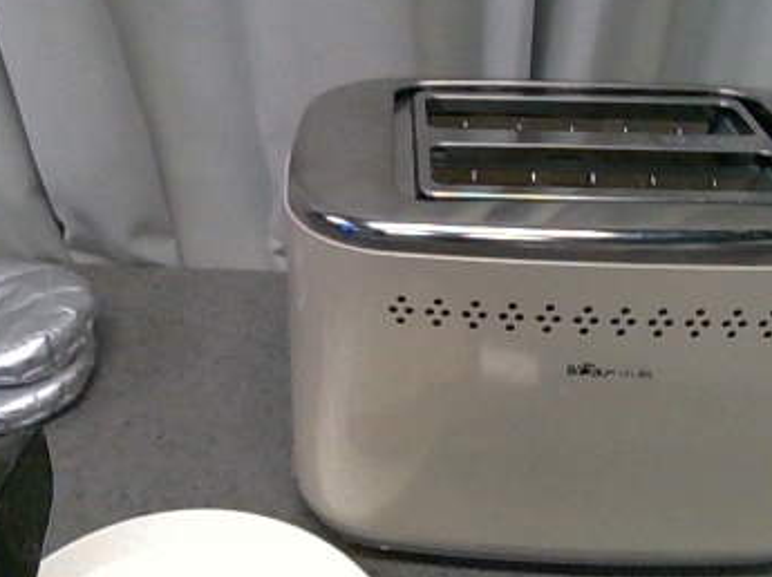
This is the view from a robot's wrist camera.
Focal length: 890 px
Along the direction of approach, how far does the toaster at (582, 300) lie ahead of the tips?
Looks like 189 millimeters.
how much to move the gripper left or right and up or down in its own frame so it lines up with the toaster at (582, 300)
Shift 82 millimeters right and 104 millimeters down.
